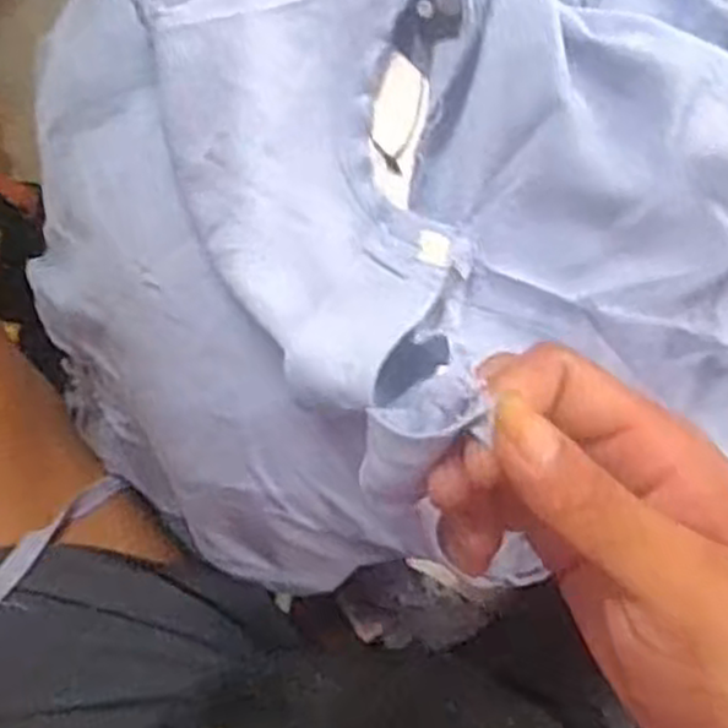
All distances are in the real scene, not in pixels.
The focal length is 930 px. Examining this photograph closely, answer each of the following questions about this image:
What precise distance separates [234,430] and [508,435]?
16.1cm

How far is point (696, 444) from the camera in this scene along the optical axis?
27.9cm

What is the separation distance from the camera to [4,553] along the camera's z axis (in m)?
0.488

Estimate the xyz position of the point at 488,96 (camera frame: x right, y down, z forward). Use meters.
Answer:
(0.048, -0.107, 0.365)

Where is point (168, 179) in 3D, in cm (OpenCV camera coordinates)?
(-8.5, -8.0, 38.8)

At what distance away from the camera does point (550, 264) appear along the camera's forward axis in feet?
1.242

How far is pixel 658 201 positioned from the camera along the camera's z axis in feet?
1.202

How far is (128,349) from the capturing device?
0.412 meters

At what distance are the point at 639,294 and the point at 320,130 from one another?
5.63 inches

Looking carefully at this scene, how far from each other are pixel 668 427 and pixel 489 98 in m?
0.153

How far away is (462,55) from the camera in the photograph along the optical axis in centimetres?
36.2

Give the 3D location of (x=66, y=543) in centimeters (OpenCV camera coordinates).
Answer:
(-15.7, 9.2, 49.2)

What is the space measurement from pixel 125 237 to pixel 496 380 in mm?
195

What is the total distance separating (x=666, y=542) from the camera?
26.1 centimetres

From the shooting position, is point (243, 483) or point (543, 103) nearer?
point (543, 103)

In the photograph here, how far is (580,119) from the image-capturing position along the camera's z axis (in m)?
0.356

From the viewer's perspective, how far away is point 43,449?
554mm

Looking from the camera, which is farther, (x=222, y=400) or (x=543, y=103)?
(x=222, y=400)

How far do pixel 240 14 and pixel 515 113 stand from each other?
0.117m

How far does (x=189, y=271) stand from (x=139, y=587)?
19.5 centimetres
